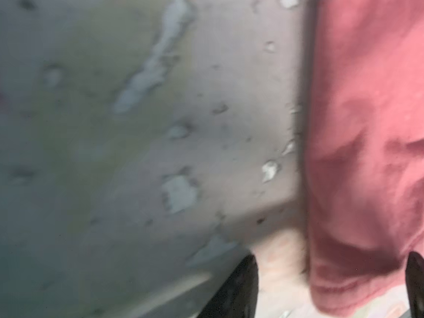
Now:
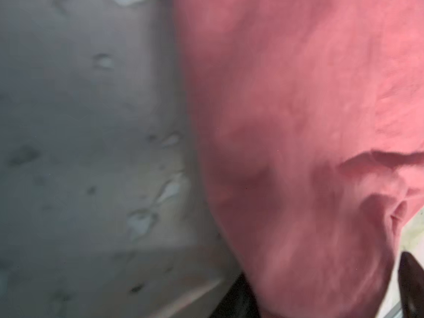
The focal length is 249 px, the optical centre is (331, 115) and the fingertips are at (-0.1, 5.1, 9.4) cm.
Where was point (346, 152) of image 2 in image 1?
[413, 133]
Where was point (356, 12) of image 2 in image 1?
out of view
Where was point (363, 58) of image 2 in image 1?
out of view
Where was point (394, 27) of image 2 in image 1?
out of view
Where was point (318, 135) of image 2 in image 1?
[395, 114]
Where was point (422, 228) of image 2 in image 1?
out of view
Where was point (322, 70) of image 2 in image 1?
[409, 61]
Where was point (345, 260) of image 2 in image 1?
[401, 217]
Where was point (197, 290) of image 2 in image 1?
[294, 229]
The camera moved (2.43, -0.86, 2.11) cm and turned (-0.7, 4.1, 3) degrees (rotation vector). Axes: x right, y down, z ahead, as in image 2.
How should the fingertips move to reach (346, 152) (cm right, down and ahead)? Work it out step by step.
In image 1: (413, 133)
Lens distortion: small
Corrected for the turn = (413, 133) rotated by (0.7, -4.1, -3) degrees = (394, 126)
Shift in x = 394 - 346 = 48 px
Pixels from centre = 394 - 331 = 63 px
Depth = (focal length * move right - pixels from centre * move ahead) / shift = (249 * 2.43 - 63 * 2.11) / 48 = (605.07 - 132.93) / 48 = 472.14 / 48 = 9.8 cm
Right of the camera = (x - centre x) * depth / focal length = (346 - 331) * 9.8 / 249 = 0.6 cm
Down from the camera = (y - centre y) * depth / focal length = (152 - 115) * 9.8 / 249 = 1.5 cm
Offset = (right, down, depth) - fingertips = (0.6, 1.5, 9.8) - (-0.1, 5.1, 9.4) = (0.7, -3.6, 0.4) cm
Between the fingers? no
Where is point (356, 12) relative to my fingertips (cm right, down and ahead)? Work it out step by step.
In image 1: out of view, so can't triangulate
Estimated depth ~ 7.5 cm
Right of the camera = (x - centre x) * depth / focal length = (356 - 331) * 7.5 / 249 = 0.8 cm
Down from the camera = (y - centre y) * depth / focal length = (12 - 115) * 7.5 / 249 = -3.1 cm
Offset = (right, down, depth) - fingertips = (0.8, -3.1, 7.5) - (-0.1, 5.1, 9.4) = (0.9, -8.2, -1.9) cm
Between the fingers? no
